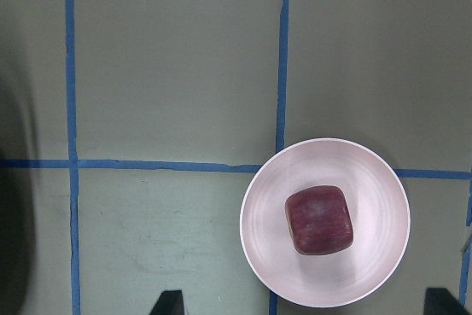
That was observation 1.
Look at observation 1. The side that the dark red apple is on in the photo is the right.
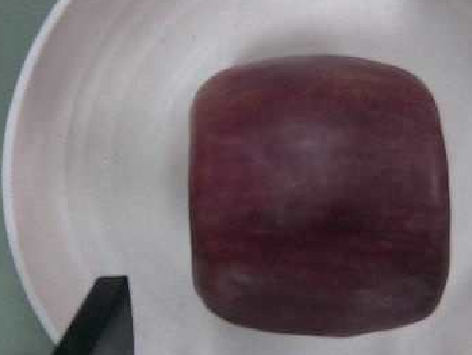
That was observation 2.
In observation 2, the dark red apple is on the right.
